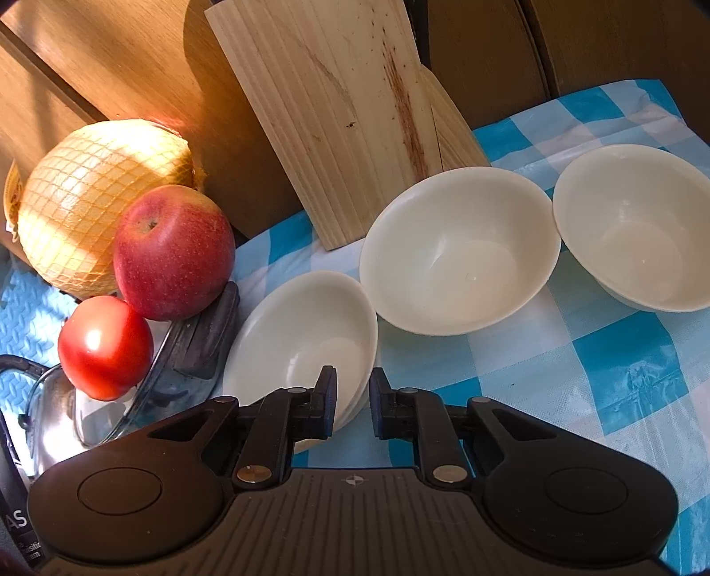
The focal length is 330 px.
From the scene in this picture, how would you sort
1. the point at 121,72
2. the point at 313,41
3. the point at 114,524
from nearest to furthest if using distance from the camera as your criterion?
1. the point at 114,524
2. the point at 313,41
3. the point at 121,72

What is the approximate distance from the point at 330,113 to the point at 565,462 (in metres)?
0.211

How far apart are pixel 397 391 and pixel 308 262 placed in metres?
0.209

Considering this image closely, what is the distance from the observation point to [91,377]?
150 millimetres

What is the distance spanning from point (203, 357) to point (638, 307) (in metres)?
0.232

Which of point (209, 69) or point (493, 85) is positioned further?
point (493, 85)

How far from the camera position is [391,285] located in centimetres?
19.2

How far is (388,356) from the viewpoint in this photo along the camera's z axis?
0.203 meters

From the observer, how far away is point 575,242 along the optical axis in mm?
130

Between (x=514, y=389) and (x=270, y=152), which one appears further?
(x=270, y=152)

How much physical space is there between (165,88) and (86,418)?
303 mm

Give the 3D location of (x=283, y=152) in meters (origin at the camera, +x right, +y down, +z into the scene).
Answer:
(-0.048, -0.101, 0.207)

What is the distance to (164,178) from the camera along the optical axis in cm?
20.7

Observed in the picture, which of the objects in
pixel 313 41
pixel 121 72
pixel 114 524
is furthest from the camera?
pixel 121 72

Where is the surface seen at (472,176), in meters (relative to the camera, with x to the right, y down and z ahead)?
(0.074, -0.077, 0.187)

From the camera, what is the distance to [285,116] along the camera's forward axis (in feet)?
0.609

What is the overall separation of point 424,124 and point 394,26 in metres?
0.071

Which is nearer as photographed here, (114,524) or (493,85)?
(114,524)

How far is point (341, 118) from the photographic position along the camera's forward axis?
0.623 ft

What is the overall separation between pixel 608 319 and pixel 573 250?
0.052 m

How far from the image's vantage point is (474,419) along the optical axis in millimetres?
80

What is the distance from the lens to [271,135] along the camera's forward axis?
0.196 m

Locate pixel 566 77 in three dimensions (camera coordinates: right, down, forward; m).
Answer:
(0.200, -0.209, 0.210)
